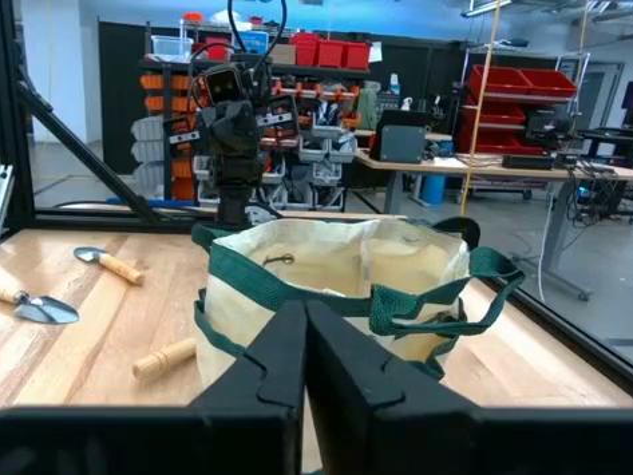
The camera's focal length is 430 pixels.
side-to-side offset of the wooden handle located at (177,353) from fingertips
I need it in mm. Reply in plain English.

83 mm to the left to line up with the wooden handle located at (177,353).

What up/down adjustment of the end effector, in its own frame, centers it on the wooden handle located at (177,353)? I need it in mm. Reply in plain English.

Just 177 mm down.

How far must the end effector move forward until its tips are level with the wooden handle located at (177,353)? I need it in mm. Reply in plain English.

237 mm along the approach axis.

